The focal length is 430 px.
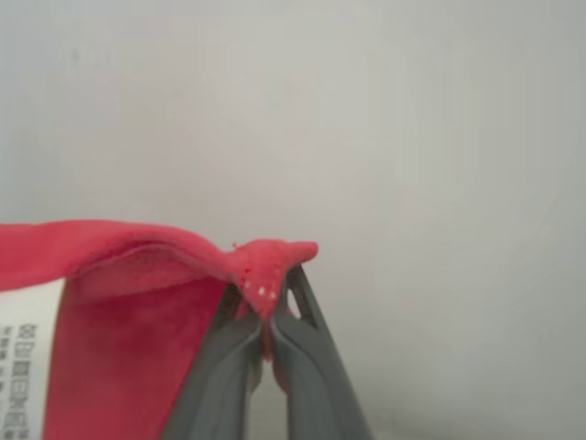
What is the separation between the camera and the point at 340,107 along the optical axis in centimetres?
42.0

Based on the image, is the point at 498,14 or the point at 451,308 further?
the point at 451,308

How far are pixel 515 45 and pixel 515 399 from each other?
1.184 feet

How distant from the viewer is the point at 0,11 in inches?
19.14

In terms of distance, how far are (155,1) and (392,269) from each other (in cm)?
36.1

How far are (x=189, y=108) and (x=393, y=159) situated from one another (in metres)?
0.217

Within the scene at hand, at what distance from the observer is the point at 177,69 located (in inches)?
17.79

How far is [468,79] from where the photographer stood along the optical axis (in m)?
0.384

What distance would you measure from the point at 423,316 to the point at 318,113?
241 millimetres

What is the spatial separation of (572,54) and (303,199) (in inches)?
10.34

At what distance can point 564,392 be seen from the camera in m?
0.447

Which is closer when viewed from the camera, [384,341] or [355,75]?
[355,75]

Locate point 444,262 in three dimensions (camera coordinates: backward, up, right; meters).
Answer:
(-0.440, -0.043, 0.153)

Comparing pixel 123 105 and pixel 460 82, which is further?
pixel 123 105

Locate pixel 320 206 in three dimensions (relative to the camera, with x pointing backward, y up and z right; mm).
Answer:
(-456, 14, 28)

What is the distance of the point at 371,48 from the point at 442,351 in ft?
1.055

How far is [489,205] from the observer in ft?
1.347

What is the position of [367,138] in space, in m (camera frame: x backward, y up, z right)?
(-0.423, 0.078, 0.070)

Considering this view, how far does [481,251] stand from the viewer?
426 millimetres

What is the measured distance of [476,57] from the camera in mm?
377

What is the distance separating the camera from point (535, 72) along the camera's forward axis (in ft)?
1.208
